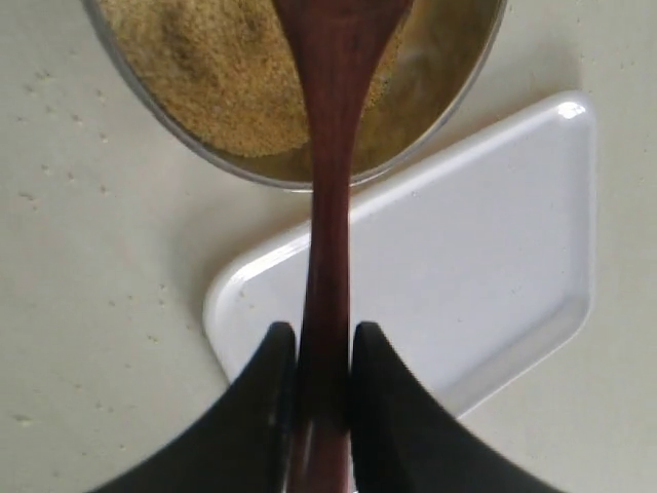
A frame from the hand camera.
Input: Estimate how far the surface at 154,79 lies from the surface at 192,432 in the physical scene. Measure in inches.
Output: I get 4.3 in.
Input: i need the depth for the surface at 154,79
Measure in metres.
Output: It's 0.148 m away.
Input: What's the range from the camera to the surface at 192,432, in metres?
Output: Roughly 0.073 m.
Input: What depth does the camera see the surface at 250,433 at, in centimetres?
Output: It's about 7.3 cm away.
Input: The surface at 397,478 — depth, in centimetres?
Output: Close to 6.3 cm.
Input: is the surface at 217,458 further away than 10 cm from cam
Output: No.
